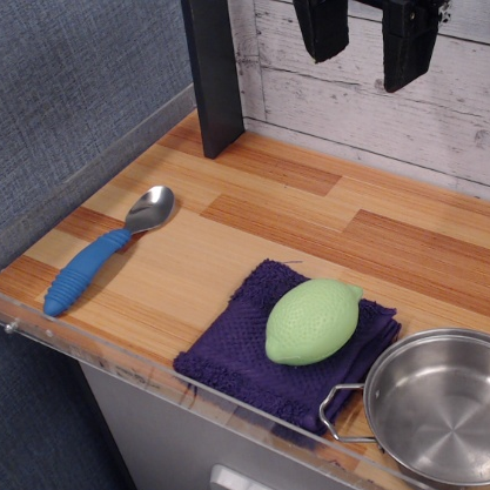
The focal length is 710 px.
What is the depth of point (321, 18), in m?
0.39
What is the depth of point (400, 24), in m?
0.34
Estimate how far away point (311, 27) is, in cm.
38.9
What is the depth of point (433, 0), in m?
0.33
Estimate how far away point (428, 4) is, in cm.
33.4
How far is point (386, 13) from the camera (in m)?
0.34
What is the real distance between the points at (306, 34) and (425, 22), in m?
0.08
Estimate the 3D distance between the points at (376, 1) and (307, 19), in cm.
4.7
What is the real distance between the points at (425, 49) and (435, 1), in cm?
3.5
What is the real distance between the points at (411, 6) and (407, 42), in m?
0.02
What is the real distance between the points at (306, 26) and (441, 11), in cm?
8.4
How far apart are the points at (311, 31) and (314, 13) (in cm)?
0.9
